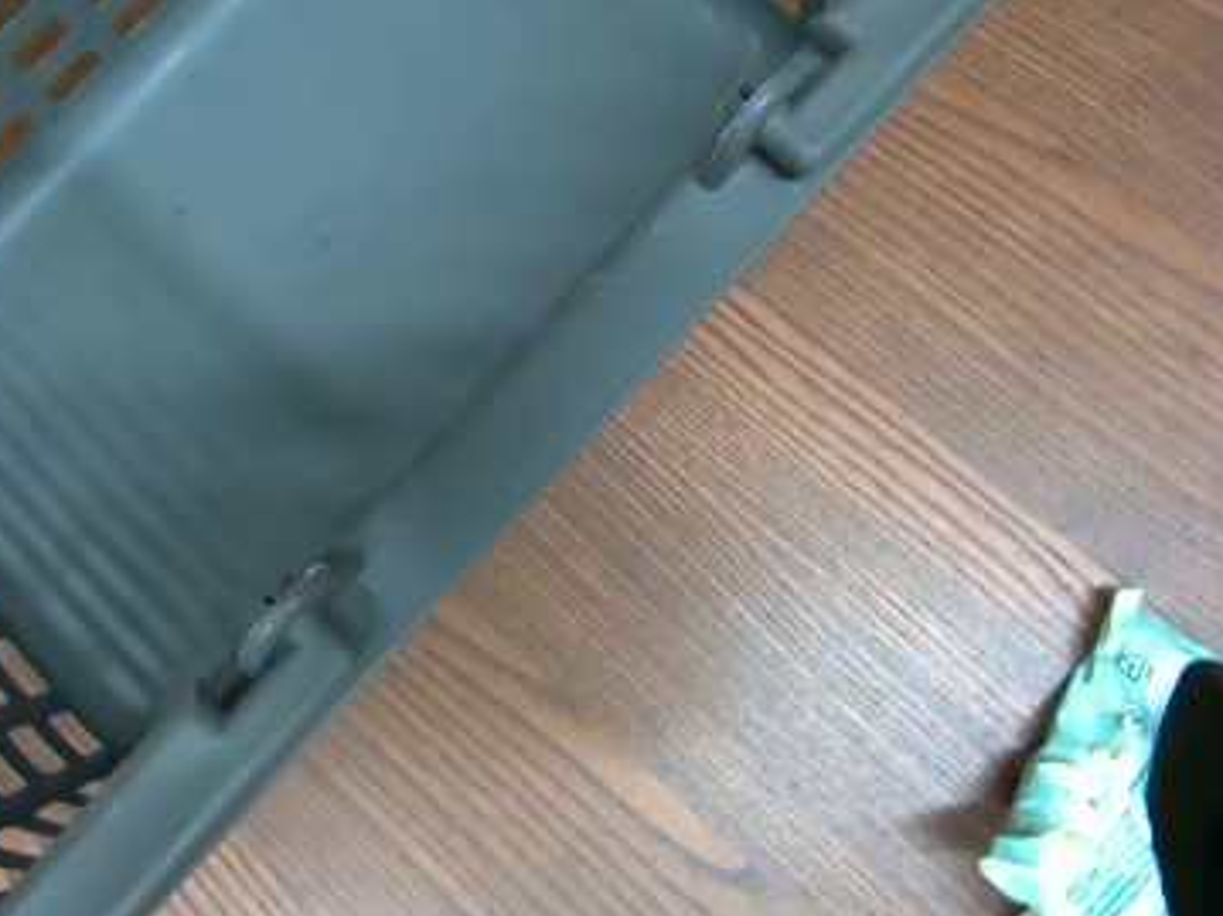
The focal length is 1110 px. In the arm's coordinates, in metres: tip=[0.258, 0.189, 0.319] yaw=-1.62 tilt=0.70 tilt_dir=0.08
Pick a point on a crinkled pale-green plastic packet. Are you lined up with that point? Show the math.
Crinkled pale-green plastic packet: at (1074, 866)
Going straight down, the gripper lands at: (584, 642)
Error right in the picture ≈ 0.154 m
Error up in the picture ≈ -0.066 m
Picture right, in the arm's axes = (cos(yaw), sin(yaw)) = (cos(-1.62), sin(-1.62)) = (-0.049, -0.999)
Picture up, in the arm's axes = (-sin(yaw), cos(yaw)) = (0.999, -0.049)
Move = error right * picture right + error up * picture up = 0.154 * (-0.049, -0.999) + (-0.066) * (0.999, -0.049) = (-0.073, -0.151) m
Goal = tip + move = (0.258, 0.189) + (-0.073, -0.151) = (0.185, 0.038) m
Length of the move = sqrt((-0.073)^2 + (-0.151)^2) = 0.168 m
Lined up (within 0.02 m)? 0.168 >= 0.02, so no
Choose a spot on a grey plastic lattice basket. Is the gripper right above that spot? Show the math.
Grey plastic lattice basket: at (120, 127)
Going straight down, the gripper lands at: (584, 642)
Error right in the picture ≈ -0.186 m
Error up in the picture ≈ 0.200 m
Picture right, in the arm's axes = (cos(yaw), sin(yaw)) = (cos(-1.62), sin(-1.62)) = (-0.049, -0.999)
Picture up, in the arm's axes = (-sin(yaw), cos(yaw)) = (0.999, -0.049)
Move = error right * picture right + error up * picture up = -0.186 * (-0.049, -0.999) + 0.200 * (0.999, -0.049) = (0.209, 0.176) m
Goal = tip + move = (0.258, 0.189) + (0.209, 0.176) = (0.467, 0.365) m
Length of the move = sqrt(0.209^2 + 0.176^2) = 0.273 m
Lined up (within 0.02 m)? 0.273 >= 0.02, so no
